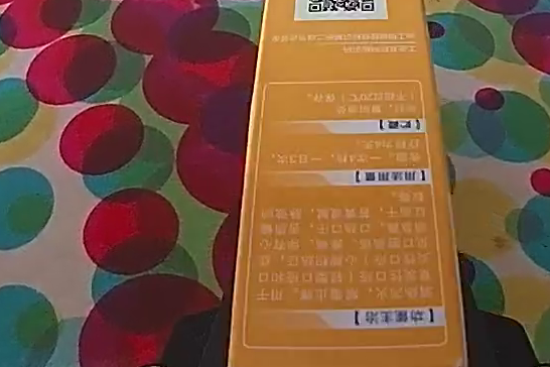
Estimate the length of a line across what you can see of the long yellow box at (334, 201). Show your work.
Actual size ~ 3.0 cm
Edge pixels: (241, 206), (450, 195)
Size in pixels = sqrt((450 - 241)**2 + (206 - 195)**2) = 209 px
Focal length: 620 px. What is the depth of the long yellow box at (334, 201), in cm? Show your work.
Depth = focal length * actual size / size in pixels = 620 * 3.0 / 209 = 8.9 cm
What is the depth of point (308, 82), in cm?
10.0
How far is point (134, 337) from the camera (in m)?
0.12
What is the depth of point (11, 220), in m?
0.14
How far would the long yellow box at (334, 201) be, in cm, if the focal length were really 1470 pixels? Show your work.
Depth = focal length * actual size / size in pixels = 1470 * 3.0 / 209 = 21.1 cm
